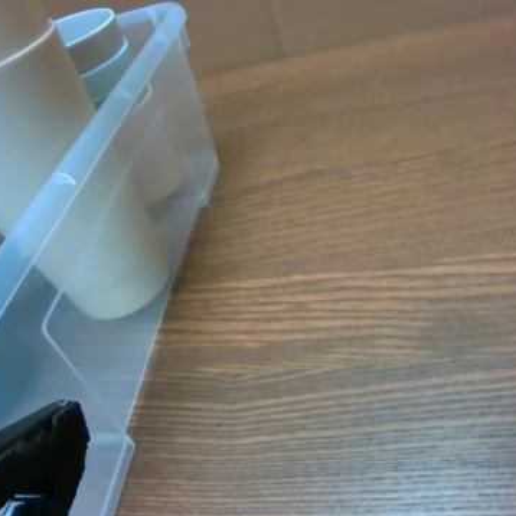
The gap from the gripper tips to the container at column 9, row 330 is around 13.2 cm.
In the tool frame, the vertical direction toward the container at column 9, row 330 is down.
